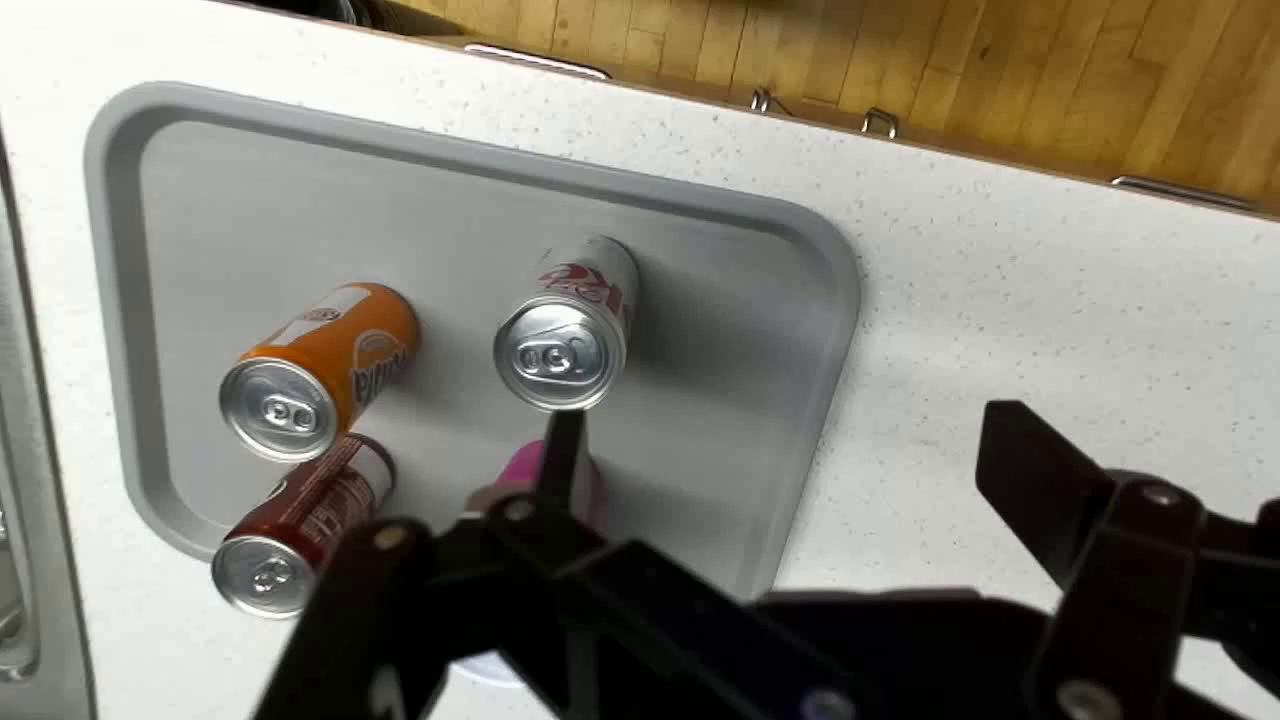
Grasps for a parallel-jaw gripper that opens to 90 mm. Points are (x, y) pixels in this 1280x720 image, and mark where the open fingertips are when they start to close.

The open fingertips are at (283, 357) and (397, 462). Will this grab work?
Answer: No

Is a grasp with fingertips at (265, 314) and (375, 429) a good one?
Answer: Yes

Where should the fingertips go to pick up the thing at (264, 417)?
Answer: [[250, 323], [371, 436]]

